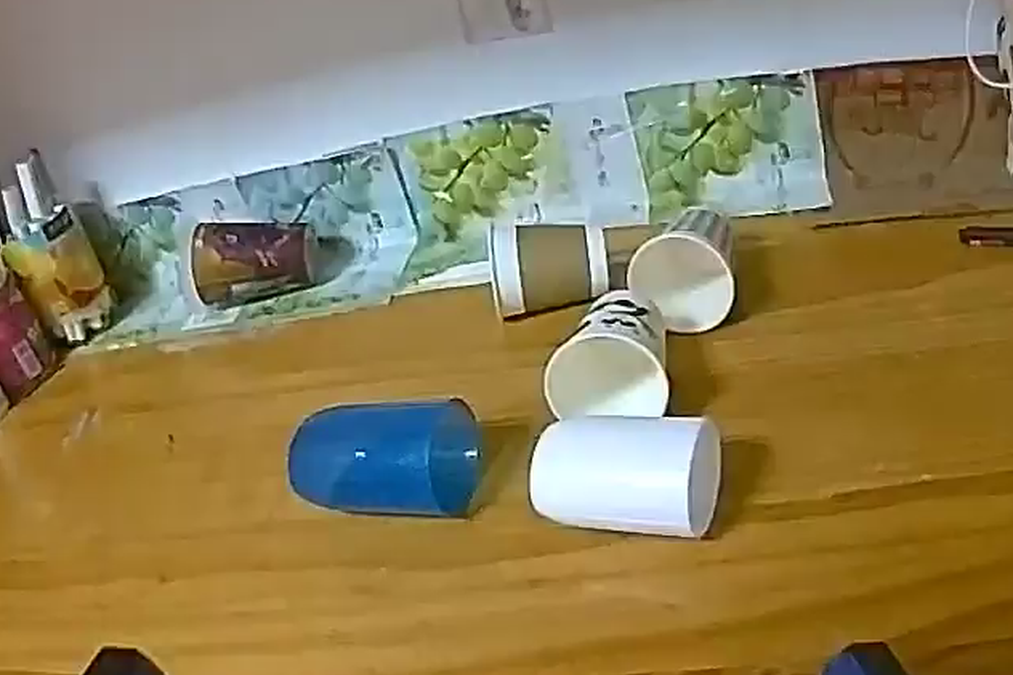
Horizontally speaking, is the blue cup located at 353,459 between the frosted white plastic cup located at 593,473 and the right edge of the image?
No.
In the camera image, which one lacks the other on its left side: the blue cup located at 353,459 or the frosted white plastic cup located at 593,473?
The blue cup.
